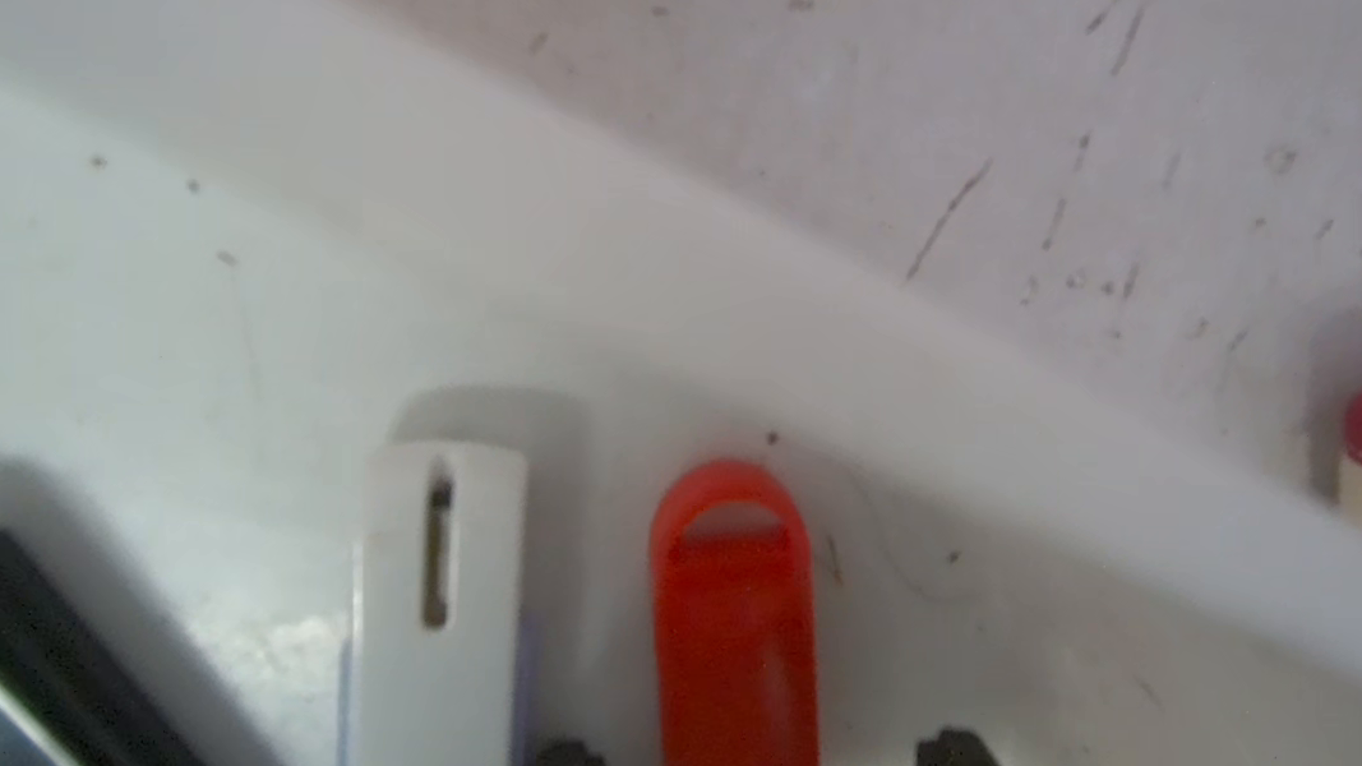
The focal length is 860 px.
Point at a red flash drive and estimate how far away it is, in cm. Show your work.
Position in the image: (733, 548)
Edge pixels: (663, 751), (817, 744)
Size in the image = √((817 - 663)² + (751 - 744)²) = 154 px
Real size ≈ 1.7 cm
Depth = focal length · real size / size in the image = 860 · 1.7 / 154 = 9.5 cm
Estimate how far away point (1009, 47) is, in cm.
9.5
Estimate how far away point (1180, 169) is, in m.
0.101
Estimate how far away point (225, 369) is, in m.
0.083
